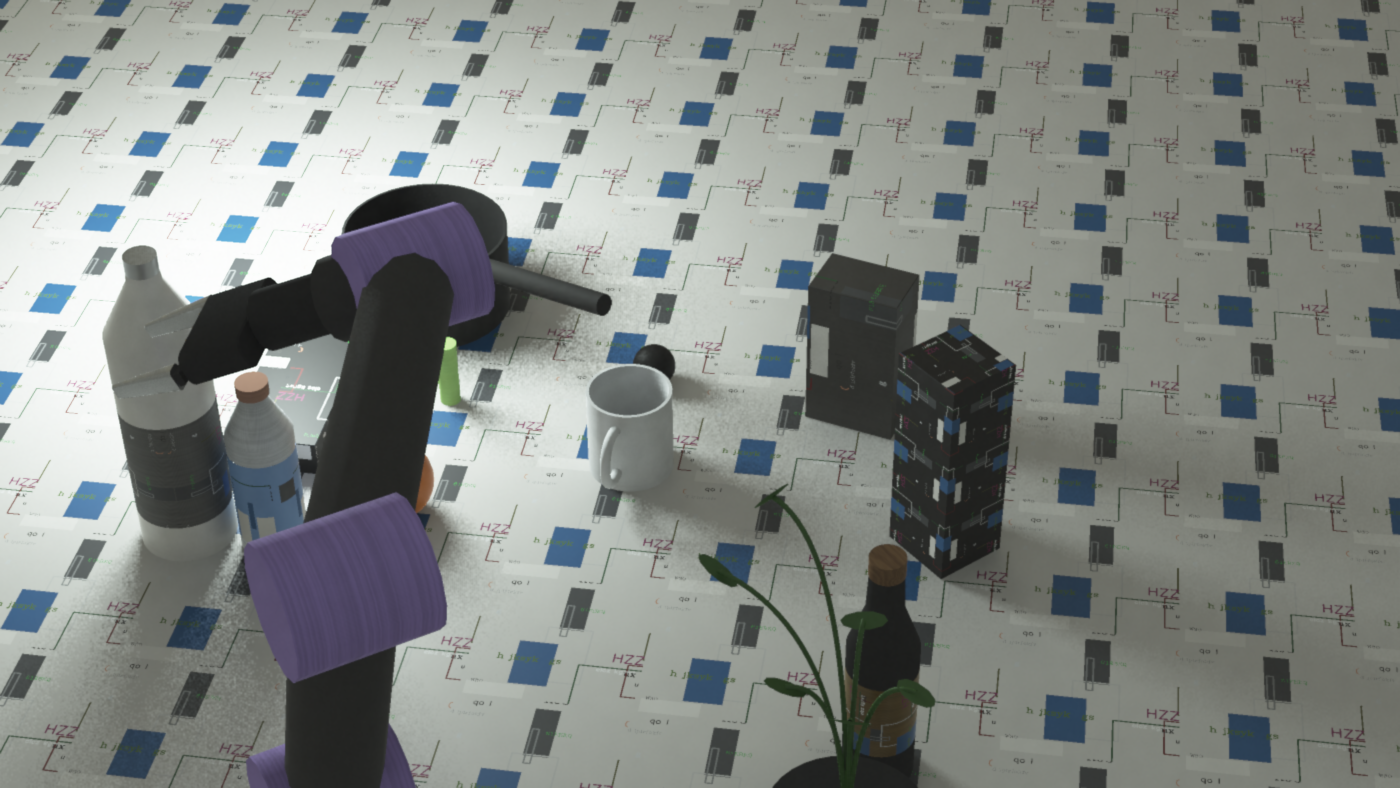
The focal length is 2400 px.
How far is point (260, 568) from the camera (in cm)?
144.6
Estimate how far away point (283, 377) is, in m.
2.359
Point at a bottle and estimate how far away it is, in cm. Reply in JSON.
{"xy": [262, 461], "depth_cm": 213.1}
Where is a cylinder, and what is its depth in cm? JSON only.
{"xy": [449, 375], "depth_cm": 235.6}
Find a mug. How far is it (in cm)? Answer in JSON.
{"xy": [630, 427], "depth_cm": 222.6}
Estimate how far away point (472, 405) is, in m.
2.379
